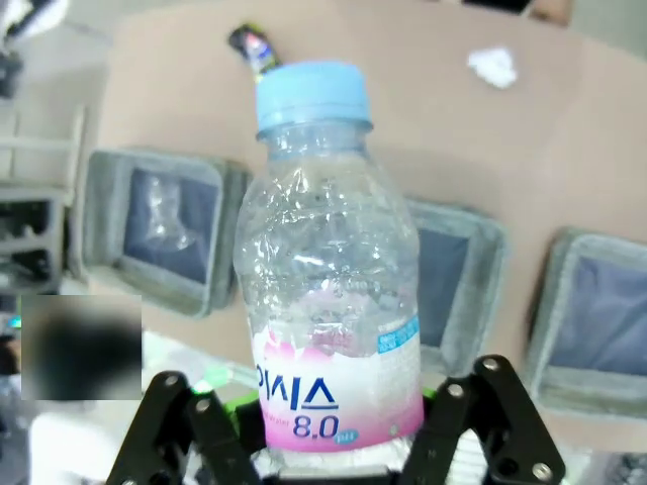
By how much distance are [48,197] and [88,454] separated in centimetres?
190.4

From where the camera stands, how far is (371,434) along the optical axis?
8.9 cm

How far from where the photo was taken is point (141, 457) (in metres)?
0.078

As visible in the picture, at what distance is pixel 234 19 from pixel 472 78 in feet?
1.230

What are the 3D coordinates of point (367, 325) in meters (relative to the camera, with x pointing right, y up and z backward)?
(0.011, -0.018, -0.090)

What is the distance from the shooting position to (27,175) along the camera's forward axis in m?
2.043

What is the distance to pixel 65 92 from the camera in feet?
6.093

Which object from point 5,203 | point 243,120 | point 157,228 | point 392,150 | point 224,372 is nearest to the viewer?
point 392,150

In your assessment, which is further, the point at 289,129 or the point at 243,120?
the point at 243,120

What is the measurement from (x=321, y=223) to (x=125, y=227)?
0.633 meters

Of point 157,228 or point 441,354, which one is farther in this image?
point 157,228

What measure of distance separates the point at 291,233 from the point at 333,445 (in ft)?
0.180

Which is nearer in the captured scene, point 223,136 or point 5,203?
point 223,136

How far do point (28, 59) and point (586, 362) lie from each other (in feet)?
11.863

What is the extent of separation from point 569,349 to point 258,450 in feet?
1.593

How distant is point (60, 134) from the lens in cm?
188.8

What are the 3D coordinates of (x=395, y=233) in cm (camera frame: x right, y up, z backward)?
(1.9, 0.5, -9.6)

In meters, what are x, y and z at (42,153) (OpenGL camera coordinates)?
(-1.913, 0.675, -1.967)

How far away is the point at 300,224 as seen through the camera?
0.290 ft

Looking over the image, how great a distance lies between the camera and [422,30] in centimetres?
42.5

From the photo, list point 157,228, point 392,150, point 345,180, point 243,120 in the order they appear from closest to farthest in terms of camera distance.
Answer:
1. point 345,180
2. point 392,150
3. point 243,120
4. point 157,228

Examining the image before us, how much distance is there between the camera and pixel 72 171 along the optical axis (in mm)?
1820

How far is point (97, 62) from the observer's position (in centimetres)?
173.2
